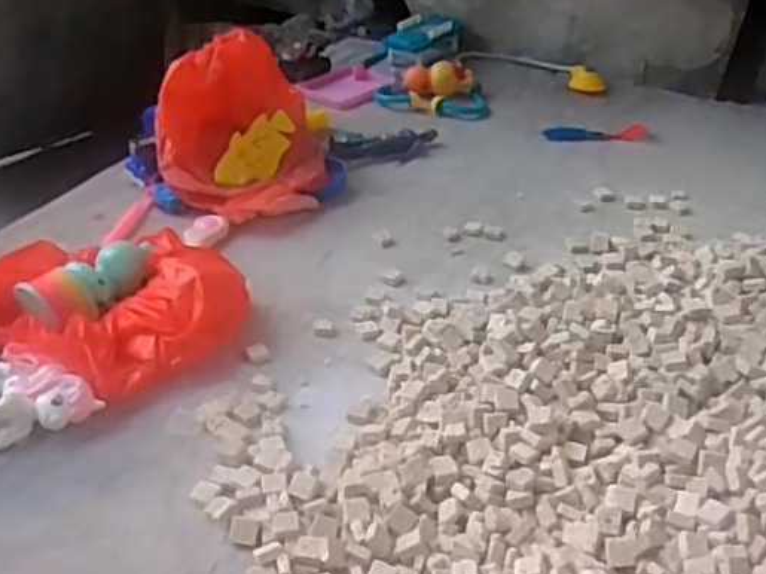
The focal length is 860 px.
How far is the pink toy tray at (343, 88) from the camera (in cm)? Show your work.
Edges: (297, 86), (389, 81)
Real size ≈ 12.3 cm
Size in the image = √((389 - 297)² + (86 - 81)²) = 92 px
Depth = focal length × real size / size in the image = 860 × 12.3 / 92 = 115.0 cm
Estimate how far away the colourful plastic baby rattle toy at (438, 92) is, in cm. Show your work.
Edges: (373, 93), (489, 110)
Real size ≈ 14.9 cm
Size in the image = √((489 - 373)² + (110 - 93)²) = 117 px
Depth = focal length × real size / size in the image = 860 × 14.9 / 117 = 109.5 cm
